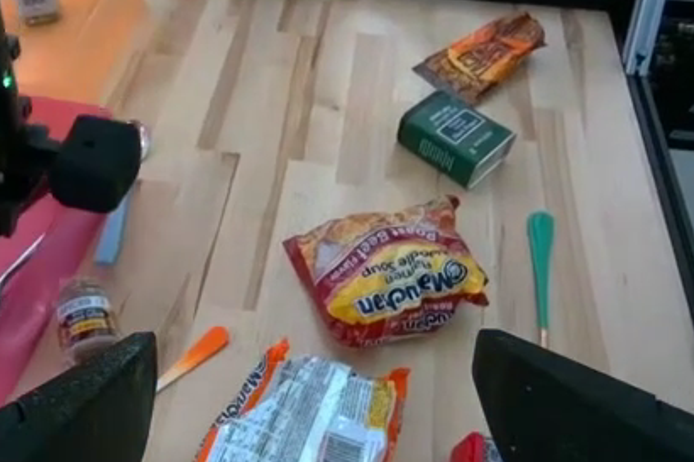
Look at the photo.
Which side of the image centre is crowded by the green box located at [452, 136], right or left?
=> right
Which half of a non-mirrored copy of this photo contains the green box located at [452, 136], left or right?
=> right
